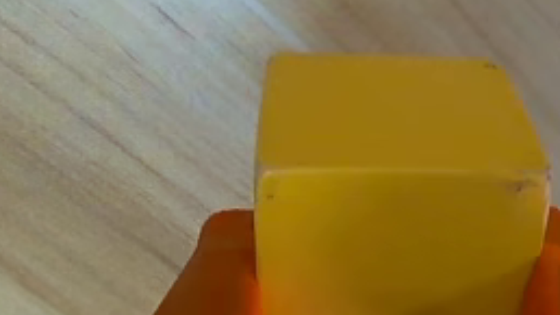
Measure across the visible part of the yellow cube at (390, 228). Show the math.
Real size ≈ 4.0 cm
Opposite edges: (257, 225), (544, 232)
Size in the image = sqrt((544 - 257)^2 + (232 - 225)^2) = 287 px
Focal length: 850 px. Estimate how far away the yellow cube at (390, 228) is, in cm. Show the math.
Distance from the camera = focal length * real size / size in the image = 850 * 4.0 / 287 = 11.8 cm
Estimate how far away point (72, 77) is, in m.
0.182
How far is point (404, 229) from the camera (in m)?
0.119
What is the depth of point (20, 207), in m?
0.195
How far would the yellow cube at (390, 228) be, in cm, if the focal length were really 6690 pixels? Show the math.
Distance from the camera = focal length * real size / size in the image = 6690 * 4.0 / 287 = 93.2 cm
